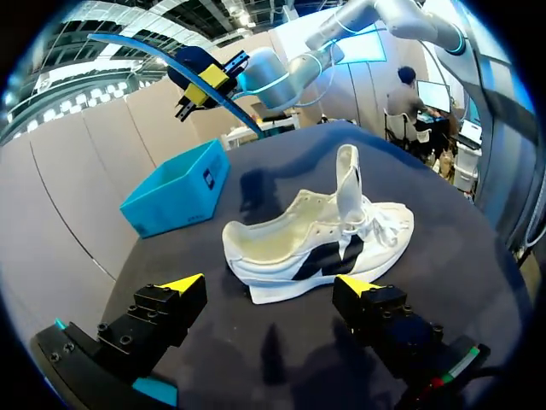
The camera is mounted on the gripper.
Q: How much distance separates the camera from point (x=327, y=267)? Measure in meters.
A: Its depth is about 0.205 meters.
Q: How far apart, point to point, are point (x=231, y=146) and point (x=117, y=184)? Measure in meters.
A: My estimate is 1.373 meters.
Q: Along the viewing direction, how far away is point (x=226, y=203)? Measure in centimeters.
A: The depth is 50.9 centimeters.
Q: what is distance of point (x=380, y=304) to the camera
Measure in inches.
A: It's roughly 2.4 inches from the lens.
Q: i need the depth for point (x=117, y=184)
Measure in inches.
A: About 55.9 inches.
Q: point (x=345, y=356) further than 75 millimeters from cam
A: yep
